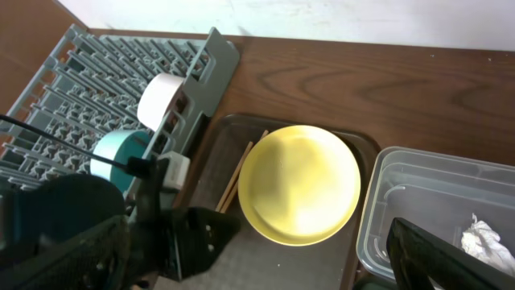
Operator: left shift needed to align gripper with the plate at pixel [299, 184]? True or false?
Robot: false
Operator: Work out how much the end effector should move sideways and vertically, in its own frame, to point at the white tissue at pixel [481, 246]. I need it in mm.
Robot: right 254 mm, then down 155 mm
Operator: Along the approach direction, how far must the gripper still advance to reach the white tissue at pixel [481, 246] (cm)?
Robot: 14.8 cm
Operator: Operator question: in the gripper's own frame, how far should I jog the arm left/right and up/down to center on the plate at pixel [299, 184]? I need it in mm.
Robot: right 68 mm, then down 157 mm
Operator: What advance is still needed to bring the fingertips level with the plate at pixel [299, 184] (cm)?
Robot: 27.4 cm
